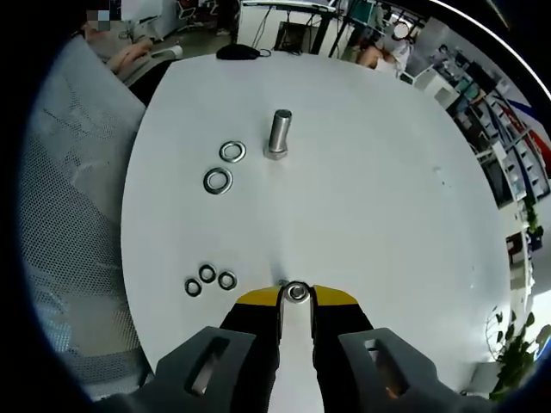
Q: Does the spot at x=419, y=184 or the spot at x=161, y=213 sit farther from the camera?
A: Between the spot at x=161, y=213 and the spot at x=419, y=184, the one that lies farther from the camera is the spot at x=419, y=184.
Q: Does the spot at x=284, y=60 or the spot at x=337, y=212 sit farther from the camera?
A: Between the spot at x=337, y=212 and the spot at x=284, y=60, the one that lies farther from the camera is the spot at x=284, y=60.
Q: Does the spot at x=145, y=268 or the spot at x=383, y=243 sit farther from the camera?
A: Between the spot at x=383, y=243 and the spot at x=145, y=268, the one that lies farther from the camera is the spot at x=383, y=243.
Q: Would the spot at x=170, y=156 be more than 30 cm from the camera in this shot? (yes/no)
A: no
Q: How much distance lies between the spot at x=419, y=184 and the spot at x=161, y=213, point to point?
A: The distance of the spot at x=419, y=184 from the spot at x=161, y=213 is about 41.8 cm.
